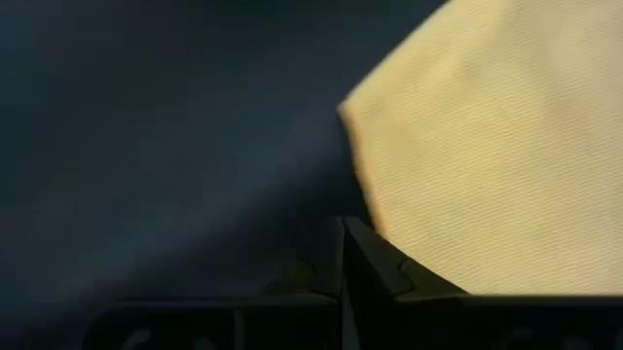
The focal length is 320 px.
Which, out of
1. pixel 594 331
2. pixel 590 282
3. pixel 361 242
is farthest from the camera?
pixel 590 282

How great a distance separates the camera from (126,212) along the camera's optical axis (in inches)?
6.94

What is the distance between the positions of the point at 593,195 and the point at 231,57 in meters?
0.20

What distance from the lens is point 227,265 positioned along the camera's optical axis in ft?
0.57

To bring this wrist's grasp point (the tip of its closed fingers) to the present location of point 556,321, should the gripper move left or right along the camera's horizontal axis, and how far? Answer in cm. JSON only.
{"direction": "right", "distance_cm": 1.8}

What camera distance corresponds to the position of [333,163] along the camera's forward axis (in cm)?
17.1

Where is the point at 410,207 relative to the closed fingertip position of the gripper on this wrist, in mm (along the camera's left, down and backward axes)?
(-40, -4, -53)

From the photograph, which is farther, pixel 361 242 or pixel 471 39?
pixel 471 39

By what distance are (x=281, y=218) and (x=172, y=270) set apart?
6.8 cm

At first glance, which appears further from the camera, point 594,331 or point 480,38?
point 480,38

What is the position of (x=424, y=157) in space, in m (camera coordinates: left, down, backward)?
(-0.058, -0.011, -0.164)

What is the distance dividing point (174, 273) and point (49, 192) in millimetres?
87

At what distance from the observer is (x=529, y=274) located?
0.16m

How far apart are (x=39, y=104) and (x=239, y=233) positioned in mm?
139

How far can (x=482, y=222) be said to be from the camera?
0.527 feet

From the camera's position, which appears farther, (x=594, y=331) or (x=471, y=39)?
(x=471, y=39)

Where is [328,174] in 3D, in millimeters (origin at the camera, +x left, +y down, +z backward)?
(-8, -2, -171)

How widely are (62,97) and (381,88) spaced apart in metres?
0.18

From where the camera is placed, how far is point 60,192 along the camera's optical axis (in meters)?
0.18

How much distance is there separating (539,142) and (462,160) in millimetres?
40

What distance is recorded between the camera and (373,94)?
0.17 m

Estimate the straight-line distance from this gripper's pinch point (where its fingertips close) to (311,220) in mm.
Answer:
62

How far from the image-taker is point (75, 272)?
6.96 inches

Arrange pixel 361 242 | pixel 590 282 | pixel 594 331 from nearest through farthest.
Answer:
pixel 594 331 → pixel 361 242 → pixel 590 282

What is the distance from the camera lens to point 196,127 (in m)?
0.18

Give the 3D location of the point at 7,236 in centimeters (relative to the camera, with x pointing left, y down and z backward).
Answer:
(17.6, 3.3, -17.9)

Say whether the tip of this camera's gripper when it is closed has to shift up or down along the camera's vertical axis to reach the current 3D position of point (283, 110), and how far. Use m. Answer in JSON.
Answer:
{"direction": "up", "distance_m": 0.057}
